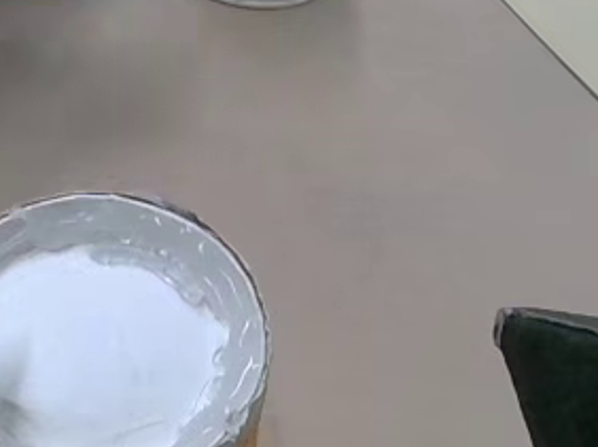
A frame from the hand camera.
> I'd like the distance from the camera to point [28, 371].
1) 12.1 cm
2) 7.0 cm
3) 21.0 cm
1) 12.1 cm
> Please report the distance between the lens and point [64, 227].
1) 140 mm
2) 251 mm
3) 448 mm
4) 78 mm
1) 140 mm
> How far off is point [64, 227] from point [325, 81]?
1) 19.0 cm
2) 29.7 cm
1) 19.0 cm
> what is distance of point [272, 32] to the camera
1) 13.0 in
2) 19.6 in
1) 13.0 in
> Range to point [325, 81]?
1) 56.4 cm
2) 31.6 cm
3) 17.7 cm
2) 31.6 cm
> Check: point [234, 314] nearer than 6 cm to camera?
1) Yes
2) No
2) No
